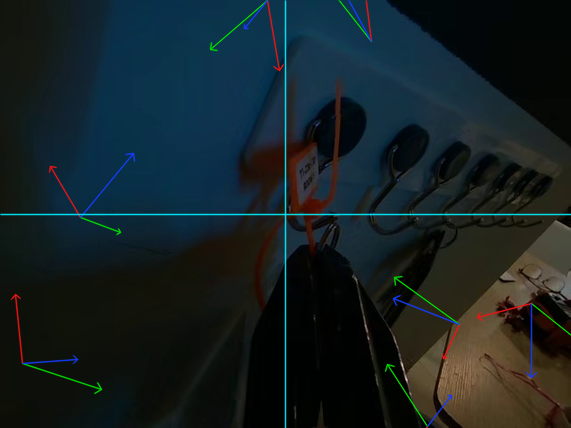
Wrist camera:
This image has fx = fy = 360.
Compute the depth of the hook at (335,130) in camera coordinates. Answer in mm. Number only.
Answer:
103
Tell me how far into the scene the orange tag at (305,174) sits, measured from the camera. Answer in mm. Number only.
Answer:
103
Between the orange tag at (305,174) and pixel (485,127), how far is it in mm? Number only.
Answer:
106
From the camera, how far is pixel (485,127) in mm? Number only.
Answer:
159
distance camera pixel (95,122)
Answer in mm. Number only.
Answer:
74
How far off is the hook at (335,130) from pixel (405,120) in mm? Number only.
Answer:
36
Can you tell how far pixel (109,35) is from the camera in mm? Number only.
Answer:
67
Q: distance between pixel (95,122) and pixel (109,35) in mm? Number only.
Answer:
17
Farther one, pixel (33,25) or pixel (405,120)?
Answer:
pixel (405,120)
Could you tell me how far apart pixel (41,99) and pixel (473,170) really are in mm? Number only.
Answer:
181
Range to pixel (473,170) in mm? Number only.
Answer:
179
